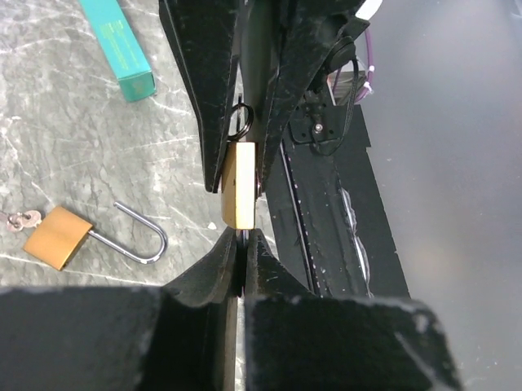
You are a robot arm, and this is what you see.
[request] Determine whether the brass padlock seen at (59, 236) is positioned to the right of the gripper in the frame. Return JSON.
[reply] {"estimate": false}
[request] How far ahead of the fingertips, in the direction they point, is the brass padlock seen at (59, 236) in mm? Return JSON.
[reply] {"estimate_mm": 97}
